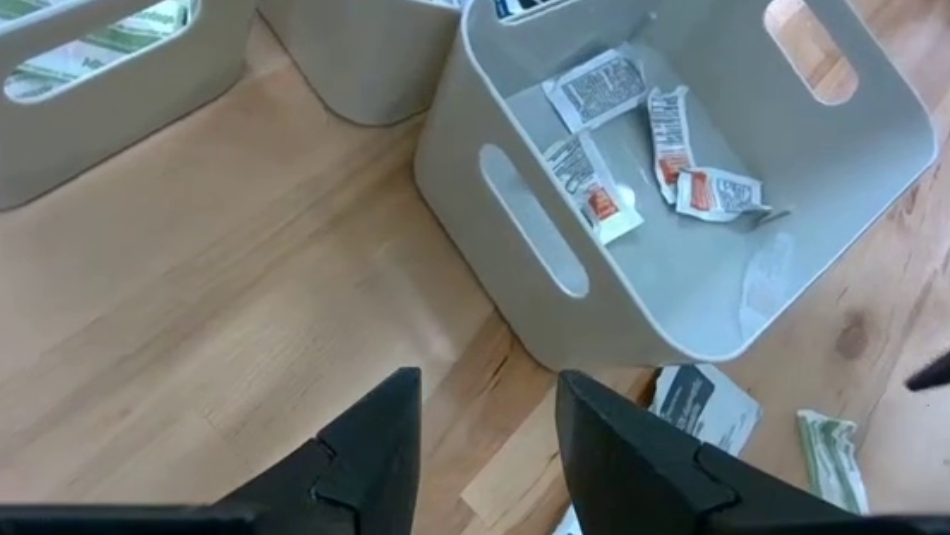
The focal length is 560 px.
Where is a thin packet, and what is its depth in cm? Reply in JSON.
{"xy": [719, 196], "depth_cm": 29.1}
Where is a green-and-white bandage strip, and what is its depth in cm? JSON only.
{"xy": [837, 487], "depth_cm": 27.2}
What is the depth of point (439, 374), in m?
0.222
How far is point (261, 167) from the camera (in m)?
0.220
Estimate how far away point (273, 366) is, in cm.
20.1
